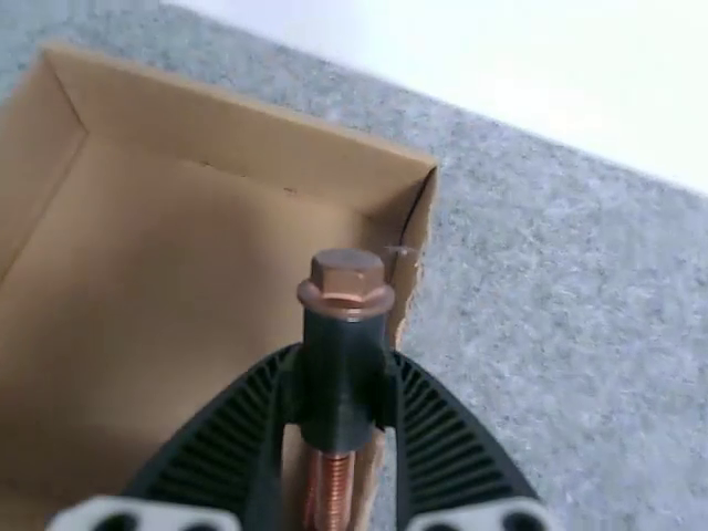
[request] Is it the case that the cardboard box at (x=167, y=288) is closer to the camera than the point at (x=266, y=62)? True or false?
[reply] True.
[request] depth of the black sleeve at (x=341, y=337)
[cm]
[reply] 11.2 centimeters.
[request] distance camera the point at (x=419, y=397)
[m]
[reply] 0.109 meters.
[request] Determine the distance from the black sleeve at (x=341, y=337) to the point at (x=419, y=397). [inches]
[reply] 0.9 inches.
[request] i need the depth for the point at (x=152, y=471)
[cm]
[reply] 8.0 centimeters.
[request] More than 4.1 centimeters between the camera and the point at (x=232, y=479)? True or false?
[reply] True.
